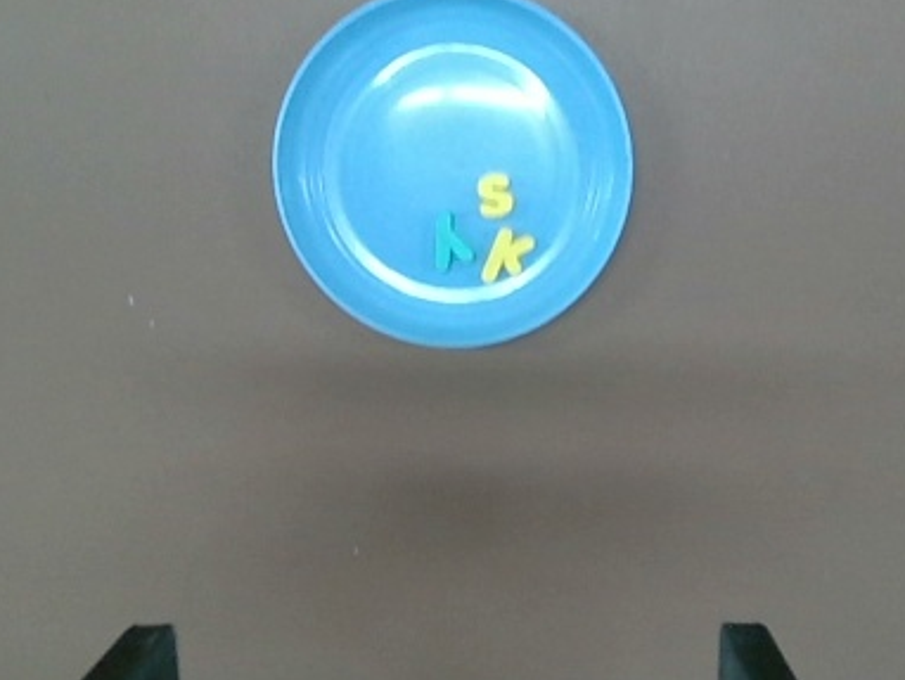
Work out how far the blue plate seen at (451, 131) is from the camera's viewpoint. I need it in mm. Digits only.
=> 518
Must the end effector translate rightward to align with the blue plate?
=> no
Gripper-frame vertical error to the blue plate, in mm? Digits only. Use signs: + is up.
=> 124
